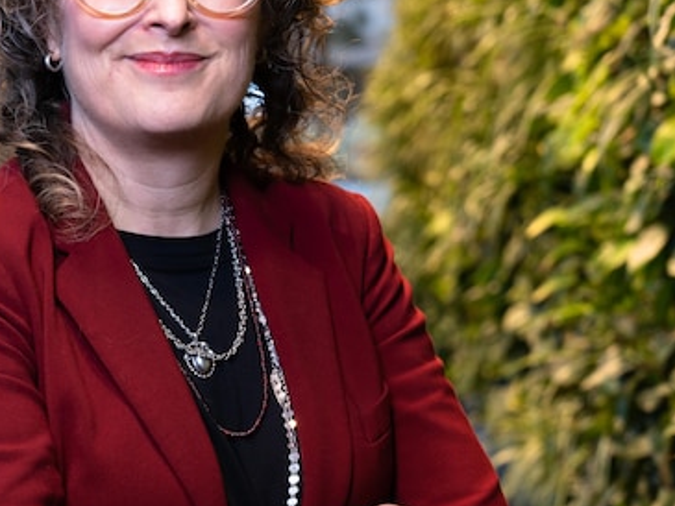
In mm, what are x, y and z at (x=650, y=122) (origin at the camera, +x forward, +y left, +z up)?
(2602, -539, 225)

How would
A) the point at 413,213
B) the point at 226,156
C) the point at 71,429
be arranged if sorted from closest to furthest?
1. the point at 71,429
2. the point at 226,156
3. the point at 413,213

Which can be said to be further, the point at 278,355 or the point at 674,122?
the point at 674,122

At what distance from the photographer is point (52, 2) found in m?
1.42

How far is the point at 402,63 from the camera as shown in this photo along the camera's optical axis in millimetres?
6168

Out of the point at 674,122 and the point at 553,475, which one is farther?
the point at 553,475

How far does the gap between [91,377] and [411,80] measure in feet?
14.7

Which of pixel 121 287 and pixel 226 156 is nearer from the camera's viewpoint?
pixel 121 287

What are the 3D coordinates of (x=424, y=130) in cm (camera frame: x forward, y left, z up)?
(553, -32, 45)

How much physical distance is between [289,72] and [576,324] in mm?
1875

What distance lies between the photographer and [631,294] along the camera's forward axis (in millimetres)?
2913

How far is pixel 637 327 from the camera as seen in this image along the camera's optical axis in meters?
2.90

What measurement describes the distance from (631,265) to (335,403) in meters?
1.22

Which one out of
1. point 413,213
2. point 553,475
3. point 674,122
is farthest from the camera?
point 413,213

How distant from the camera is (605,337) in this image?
3.01 meters

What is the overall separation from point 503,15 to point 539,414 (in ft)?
3.58

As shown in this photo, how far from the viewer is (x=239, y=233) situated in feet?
4.99

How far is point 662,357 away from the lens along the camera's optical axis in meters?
2.70

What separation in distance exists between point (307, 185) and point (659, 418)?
1.43 m

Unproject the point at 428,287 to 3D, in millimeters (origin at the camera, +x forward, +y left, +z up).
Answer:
(5450, -329, -125)

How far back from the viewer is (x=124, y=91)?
136cm

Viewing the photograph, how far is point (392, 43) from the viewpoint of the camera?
6770mm

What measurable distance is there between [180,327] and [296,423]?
145 millimetres
